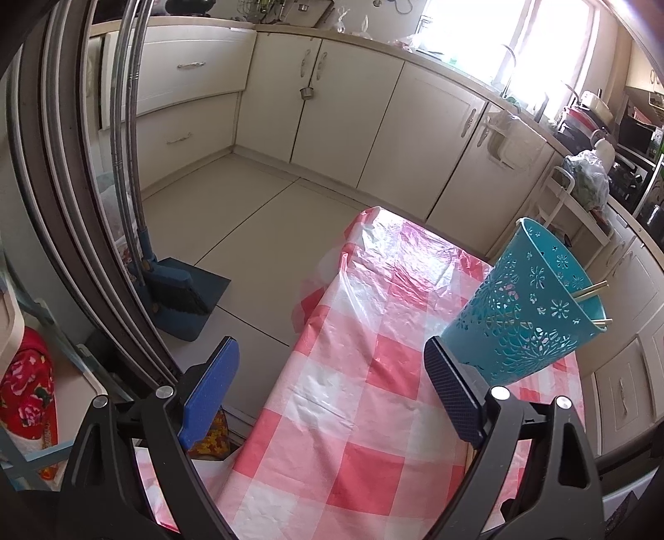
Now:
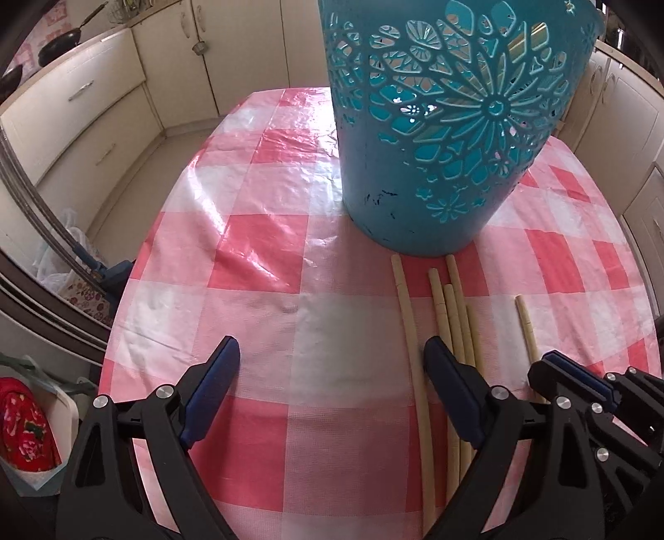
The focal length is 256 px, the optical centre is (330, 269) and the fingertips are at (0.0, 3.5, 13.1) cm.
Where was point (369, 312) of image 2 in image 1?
[445, 418]
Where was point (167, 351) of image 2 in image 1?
[336, 418]
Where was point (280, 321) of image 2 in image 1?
[405, 413]
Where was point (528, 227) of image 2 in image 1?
[522, 386]
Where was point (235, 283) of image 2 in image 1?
[383, 385]
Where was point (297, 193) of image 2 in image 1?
[416, 333]
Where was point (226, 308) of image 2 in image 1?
[376, 399]
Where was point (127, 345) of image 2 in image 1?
[295, 405]
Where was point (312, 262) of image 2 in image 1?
[424, 384]
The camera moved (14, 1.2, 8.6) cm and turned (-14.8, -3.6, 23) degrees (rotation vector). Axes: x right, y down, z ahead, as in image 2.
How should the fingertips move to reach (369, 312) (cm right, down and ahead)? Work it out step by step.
Same point in image 1: (445, 418)
Lens distortion: too large to triangulate
Depth ≈ 12.8 cm
Right of the camera = (x - centre x) · depth / focal length = (369 - 330) · 12.8 / 256 = 2.0 cm
Down from the camera = (y - centre y) · depth / focal length = (312 - 269) · 12.8 / 256 = 2.1 cm
Offset = (right, down, depth) - fingertips = (2.0, 2.1, 12.8) - (0.0, 3.5, 13.1) = (2.0, -1.4, -0.3) cm
Is that point where the fingertips would close? maybe
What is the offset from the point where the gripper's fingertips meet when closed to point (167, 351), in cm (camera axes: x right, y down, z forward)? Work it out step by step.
Same point in image 1: (336, 418)
Lens distortion: too large to triangulate
Depth ≈ 11.4 cm
Right of the camera ≈ -8.9 cm
Down from the camera ≈ 4.5 cm
Offset = (right, down, depth) - fingertips = (-8.9, 4.5, 11.4) - (0.0, 3.5, 13.1) = (-8.9, 1.0, -1.7) cm
Is that point where the fingertips would close? no
